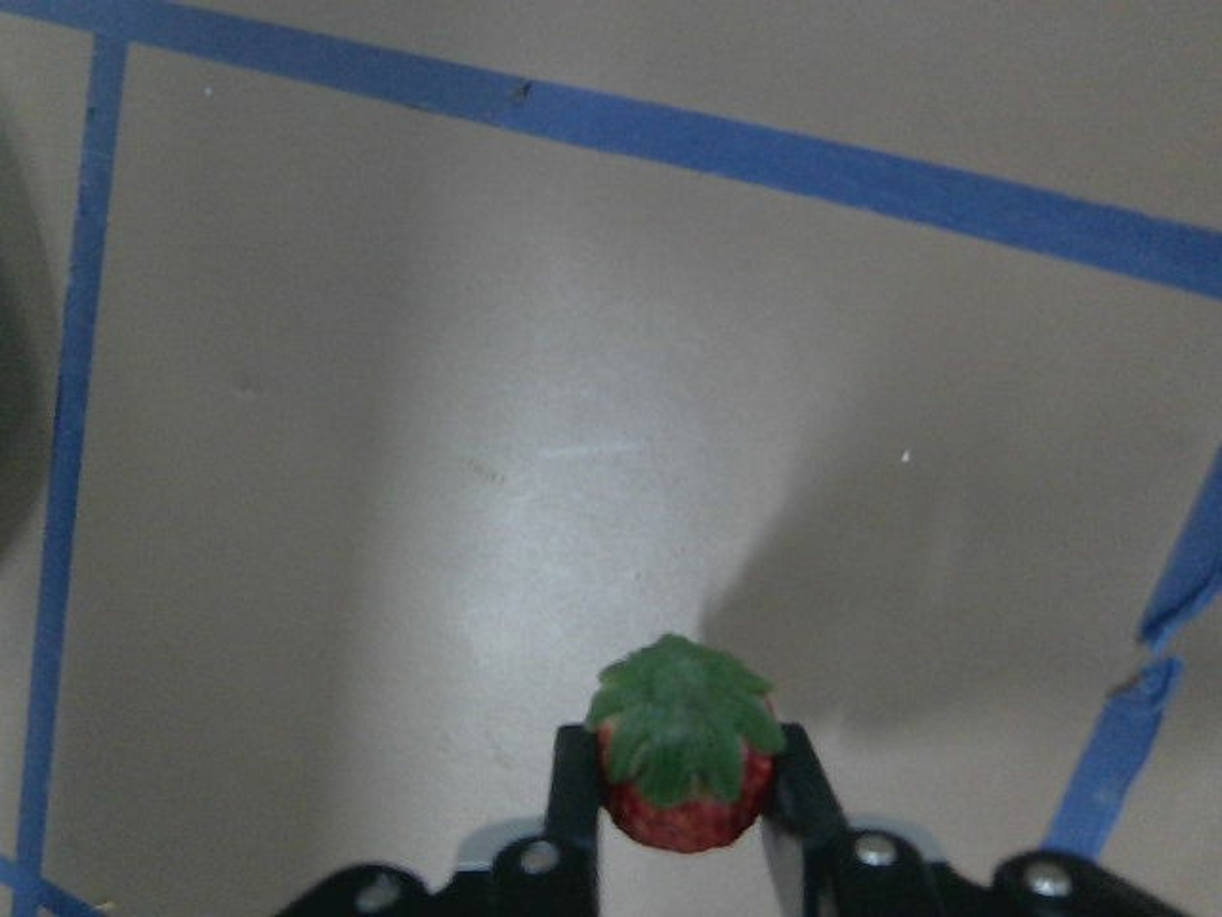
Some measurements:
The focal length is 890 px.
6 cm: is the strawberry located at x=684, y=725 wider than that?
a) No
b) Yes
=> a)
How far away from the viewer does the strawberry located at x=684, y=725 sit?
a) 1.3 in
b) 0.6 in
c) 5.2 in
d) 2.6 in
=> c)
